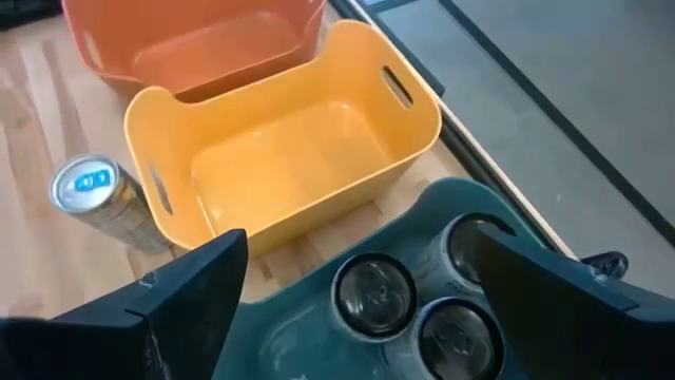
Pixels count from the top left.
Report the depth value at the spot at pixel (659, 117).
=> 61.4 in
What's the z-distance of the spot at pixel (91, 358) from the camera?
=> 1.8 in
the spot at pixel (494, 53) or the spot at pixel (244, 182) nearer to camera
=> the spot at pixel (244, 182)
How much is the distance from the spot at pixel (659, 117) to the spot at pixel (503, 286)?
=> 82.4 in
How far does the camera sit from the spot at pixel (396, 236)?
=> 14.1 in
